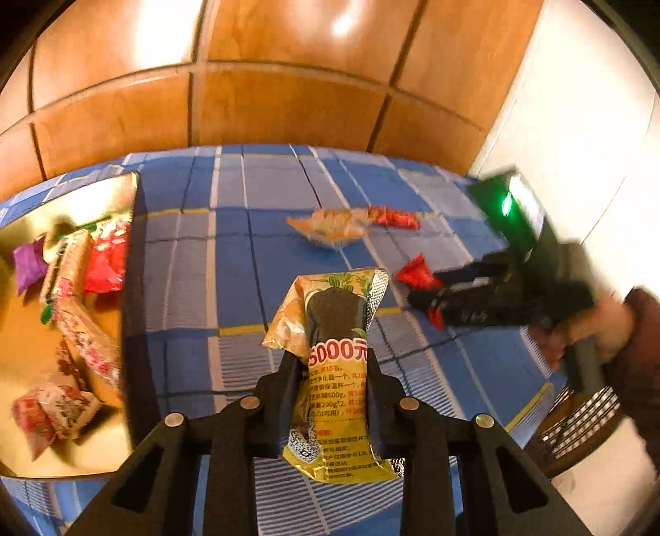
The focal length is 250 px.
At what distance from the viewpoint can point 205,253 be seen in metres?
0.221

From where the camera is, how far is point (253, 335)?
0.184 meters

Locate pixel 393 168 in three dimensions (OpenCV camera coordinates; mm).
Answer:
(139, -251, 480)

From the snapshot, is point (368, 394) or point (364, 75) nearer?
point (368, 394)

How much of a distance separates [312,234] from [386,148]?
1.448 feet

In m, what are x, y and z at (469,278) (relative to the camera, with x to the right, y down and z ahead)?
(0.147, -0.009, 0.234)

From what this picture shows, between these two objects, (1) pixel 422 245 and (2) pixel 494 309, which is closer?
(2) pixel 494 309

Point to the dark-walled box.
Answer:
[132,288]

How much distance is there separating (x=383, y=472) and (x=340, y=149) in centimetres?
56.9

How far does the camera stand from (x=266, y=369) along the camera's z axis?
17.0 cm

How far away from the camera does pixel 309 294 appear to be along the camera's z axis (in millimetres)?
127

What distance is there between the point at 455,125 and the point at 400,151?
0.190m

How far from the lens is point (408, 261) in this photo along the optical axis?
293mm

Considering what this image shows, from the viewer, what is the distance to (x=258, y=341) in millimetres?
182

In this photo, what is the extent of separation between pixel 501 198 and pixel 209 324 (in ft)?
0.731

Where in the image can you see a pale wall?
[578, 103]

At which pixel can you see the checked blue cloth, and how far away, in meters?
(231,264), 0.223 meters

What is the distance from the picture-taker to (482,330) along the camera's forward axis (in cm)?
24.7

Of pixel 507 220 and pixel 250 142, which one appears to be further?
pixel 250 142

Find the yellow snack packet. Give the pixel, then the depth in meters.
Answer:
(336, 371), 0.100 meters

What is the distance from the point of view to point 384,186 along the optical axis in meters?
0.404
